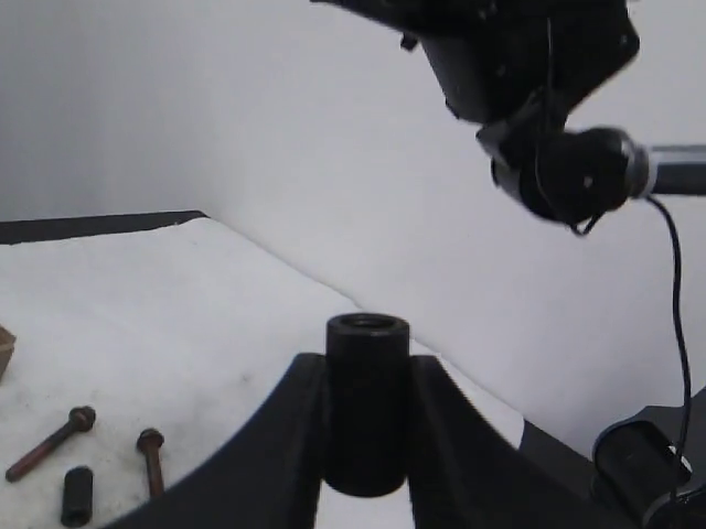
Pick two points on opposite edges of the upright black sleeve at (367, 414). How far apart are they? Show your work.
True span ≈ 3.5 cm
Edges: (367, 497), (369, 313)
Span in pixels = √((369 - 367)² + (497 - 313)²) = 184 px
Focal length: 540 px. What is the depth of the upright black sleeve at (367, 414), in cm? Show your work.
Depth = focal length · true span / span in pixels = 540 · 3.5 / 184 = 10.3 cm
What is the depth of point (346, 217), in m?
0.828
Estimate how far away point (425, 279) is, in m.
0.796
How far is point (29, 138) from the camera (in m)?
1.072
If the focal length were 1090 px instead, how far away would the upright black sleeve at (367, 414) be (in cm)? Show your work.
Depth = focal length · true span / span in pixels = 1090 · 3.5 / 184 = 20.7 cm
